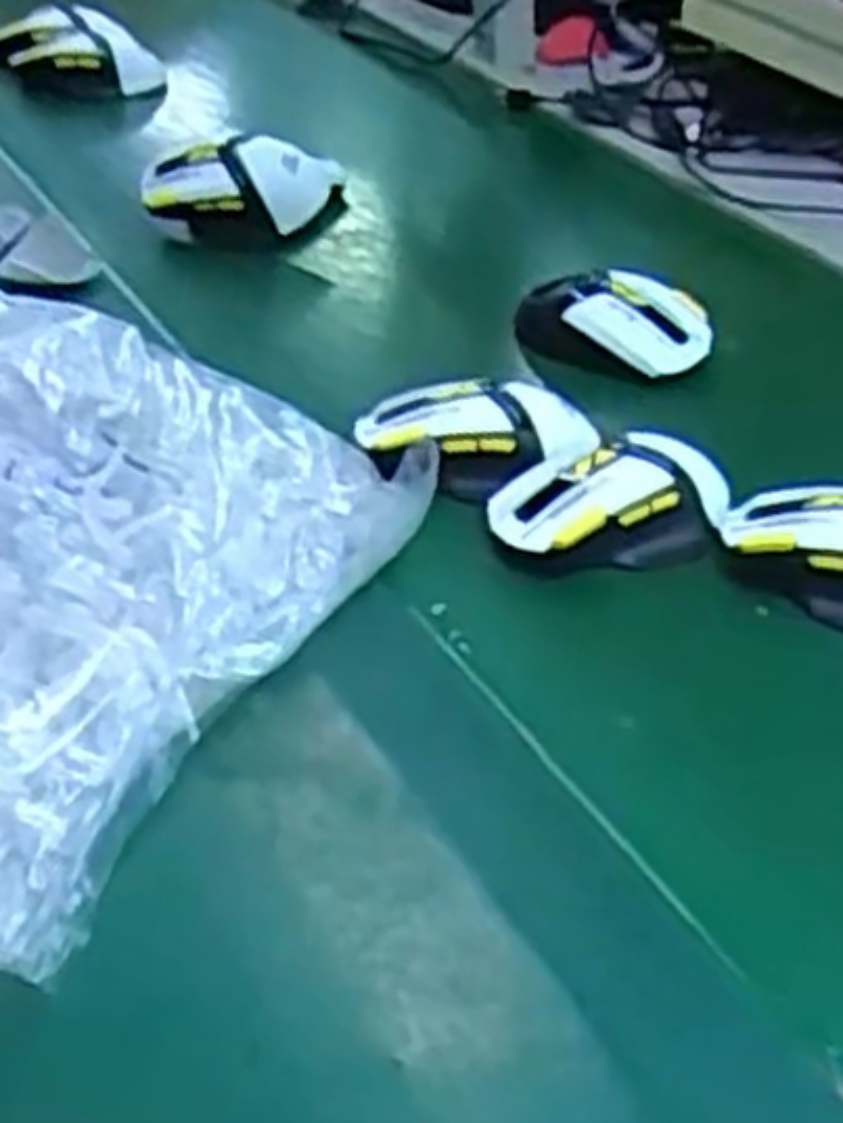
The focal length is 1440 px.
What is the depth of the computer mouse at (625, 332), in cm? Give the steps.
Endpoints: (520, 299), (713, 349)
True span ≈ 11.6 cm
Span in pixels = √((713 - 520)² + (349 - 299)²) = 199 px
Depth = focal length × true span / span in pixels = 1440 × 11.6 / 199 = 83.9 cm
